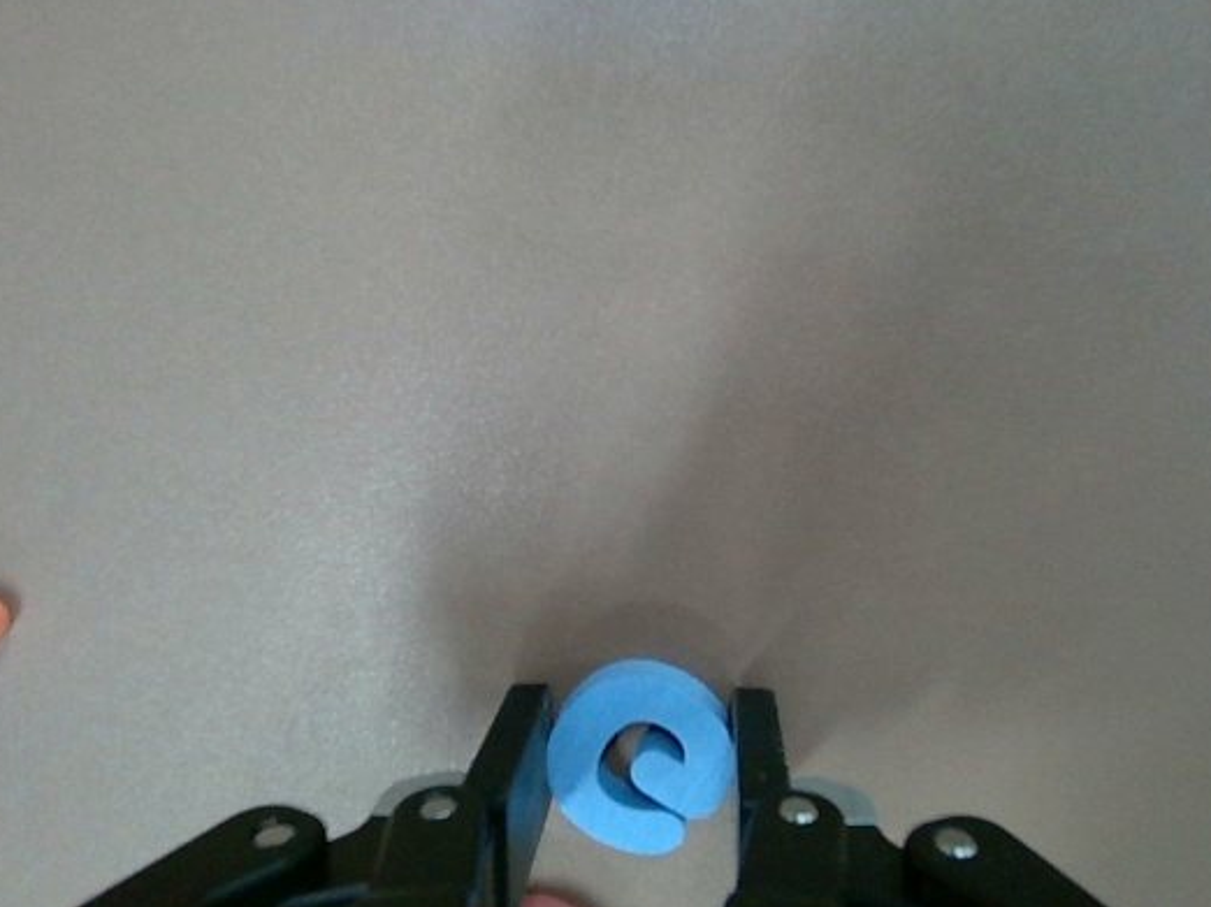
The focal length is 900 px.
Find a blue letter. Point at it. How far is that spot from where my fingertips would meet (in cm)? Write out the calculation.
Where the fingertips would meet: at (639, 765), depth: about 16.4 cm
Blue letter: at (641, 757), depth: about 14.9 cm
Forward = object depth - fingertip depth = 14.9 - 16.4 = -1.5 cm
Right of the fingertips: about 0.1 cm
Down from the fingertips: about -0.7 cm
Total distance = sqrt(forward^2 + right^2 + down^2) = sqrt((-1.5)^2 + 0.1^2 + (-0.7)^2) = 1.7 cm
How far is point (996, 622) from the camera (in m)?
0.155
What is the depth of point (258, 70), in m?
0.143
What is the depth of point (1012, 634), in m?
0.156
